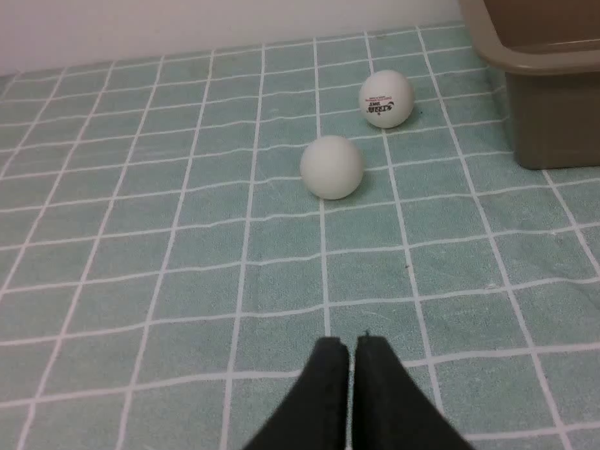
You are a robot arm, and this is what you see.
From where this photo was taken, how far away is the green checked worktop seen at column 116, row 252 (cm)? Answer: Approx. 35.6 cm
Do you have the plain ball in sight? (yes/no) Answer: Yes
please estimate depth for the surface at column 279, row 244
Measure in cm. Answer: Approx. 34.4 cm
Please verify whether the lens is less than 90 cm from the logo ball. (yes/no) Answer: Yes
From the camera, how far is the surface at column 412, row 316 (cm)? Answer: Approx. 29.1 cm
